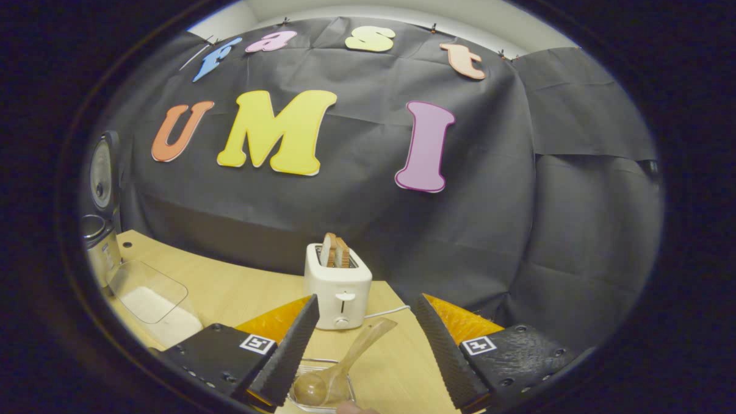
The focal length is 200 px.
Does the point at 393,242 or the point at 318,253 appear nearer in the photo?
the point at 318,253

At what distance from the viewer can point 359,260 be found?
0.413m

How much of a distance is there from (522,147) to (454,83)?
0.354 metres

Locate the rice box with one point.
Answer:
(153, 299)

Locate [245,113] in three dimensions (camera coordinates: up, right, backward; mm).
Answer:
(362, -395, -504)

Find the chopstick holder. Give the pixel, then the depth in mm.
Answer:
[321, 361], 226 mm

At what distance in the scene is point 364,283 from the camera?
0.327 metres

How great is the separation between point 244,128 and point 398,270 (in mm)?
707

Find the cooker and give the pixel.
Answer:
(98, 231)

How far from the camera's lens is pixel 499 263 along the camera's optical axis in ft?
1.746

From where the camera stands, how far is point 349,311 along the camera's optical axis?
31.6 centimetres

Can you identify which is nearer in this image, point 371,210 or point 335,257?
point 335,257

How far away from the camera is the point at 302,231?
0.523 metres

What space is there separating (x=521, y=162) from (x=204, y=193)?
1.061 m

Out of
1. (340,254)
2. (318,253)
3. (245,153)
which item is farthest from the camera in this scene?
(245,153)

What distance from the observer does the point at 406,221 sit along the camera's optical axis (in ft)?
1.829

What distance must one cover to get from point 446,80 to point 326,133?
1.627 ft

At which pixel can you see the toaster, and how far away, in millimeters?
(339,286), 307 millimeters

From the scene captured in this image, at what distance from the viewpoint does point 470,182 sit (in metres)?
0.562

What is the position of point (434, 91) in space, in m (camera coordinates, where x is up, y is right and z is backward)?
(0.452, 0.222, -0.551)

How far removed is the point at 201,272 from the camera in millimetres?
403

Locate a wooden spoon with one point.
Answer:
(351, 356)
